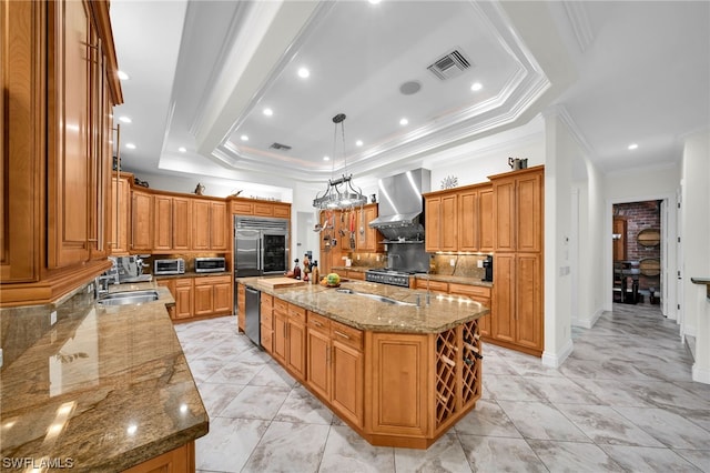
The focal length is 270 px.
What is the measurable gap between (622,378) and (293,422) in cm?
342

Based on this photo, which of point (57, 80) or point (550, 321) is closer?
point (57, 80)

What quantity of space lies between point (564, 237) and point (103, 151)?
4.37 metres

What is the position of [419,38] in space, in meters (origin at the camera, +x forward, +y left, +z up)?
(2.22, -0.54, 1.64)

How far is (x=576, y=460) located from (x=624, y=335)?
11.8ft

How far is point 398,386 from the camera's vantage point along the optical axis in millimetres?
1830

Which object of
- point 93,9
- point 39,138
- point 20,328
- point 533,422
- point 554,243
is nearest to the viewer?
point 39,138

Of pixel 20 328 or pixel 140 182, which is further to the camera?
pixel 140 182

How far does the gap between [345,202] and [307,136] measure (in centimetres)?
198

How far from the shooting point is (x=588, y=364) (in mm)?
3174

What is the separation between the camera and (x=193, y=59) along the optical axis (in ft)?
8.05

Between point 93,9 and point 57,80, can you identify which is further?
point 93,9

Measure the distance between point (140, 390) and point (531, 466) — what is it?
226 centimetres

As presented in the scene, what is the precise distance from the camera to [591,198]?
483cm

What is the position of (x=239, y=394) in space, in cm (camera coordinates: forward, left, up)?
(254, 110, -150)

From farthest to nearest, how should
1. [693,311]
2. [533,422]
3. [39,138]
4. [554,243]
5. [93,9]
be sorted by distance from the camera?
[693,311]
[554,243]
[533,422]
[93,9]
[39,138]

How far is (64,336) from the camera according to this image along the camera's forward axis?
1.61m

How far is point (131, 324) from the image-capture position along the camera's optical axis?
187cm

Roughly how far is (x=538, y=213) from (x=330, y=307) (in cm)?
285

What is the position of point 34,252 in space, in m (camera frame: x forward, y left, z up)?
(0.65, 0.78, -0.04)

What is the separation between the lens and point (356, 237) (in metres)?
6.37

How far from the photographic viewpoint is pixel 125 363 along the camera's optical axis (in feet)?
4.10

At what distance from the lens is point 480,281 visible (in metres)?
4.04
